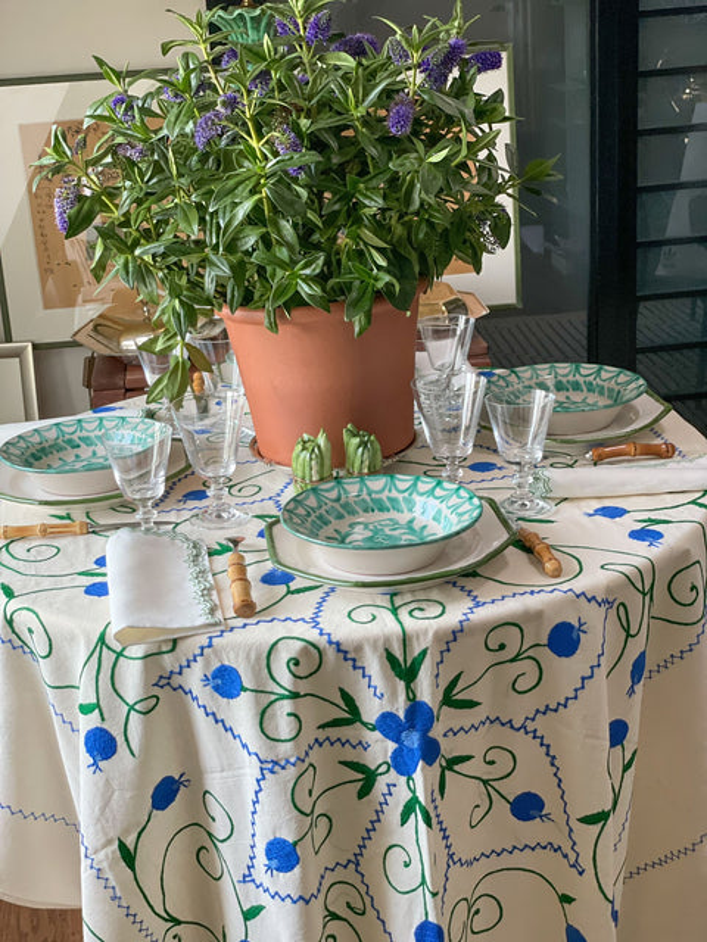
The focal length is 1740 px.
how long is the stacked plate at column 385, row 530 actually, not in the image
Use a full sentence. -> The true length of the stacked plate at column 385, row 530, not its pixel size, is 0.26 metres.
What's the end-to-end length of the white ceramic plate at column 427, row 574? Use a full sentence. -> The true length of the white ceramic plate at column 427, row 574, not its pixel size, is 0.26 metres.
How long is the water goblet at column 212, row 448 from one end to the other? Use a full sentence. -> Judging from the image, the water goblet at column 212, row 448 is about 0.16 metres long.
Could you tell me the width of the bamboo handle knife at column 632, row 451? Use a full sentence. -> The bamboo handle knife at column 632, row 451 is approximately 0.02 metres in width.
